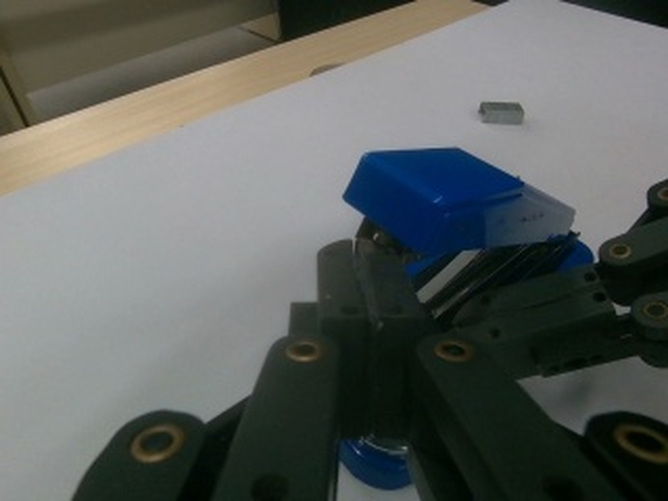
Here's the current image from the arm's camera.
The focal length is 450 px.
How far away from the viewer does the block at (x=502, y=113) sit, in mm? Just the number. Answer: 277
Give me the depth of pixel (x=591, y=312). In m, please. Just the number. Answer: 0.115
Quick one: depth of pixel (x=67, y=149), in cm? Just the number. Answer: 27.9
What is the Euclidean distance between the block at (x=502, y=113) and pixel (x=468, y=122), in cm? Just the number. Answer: 2.0
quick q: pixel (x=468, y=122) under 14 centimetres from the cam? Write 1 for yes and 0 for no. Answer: 0
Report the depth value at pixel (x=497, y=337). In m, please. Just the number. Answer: 0.117
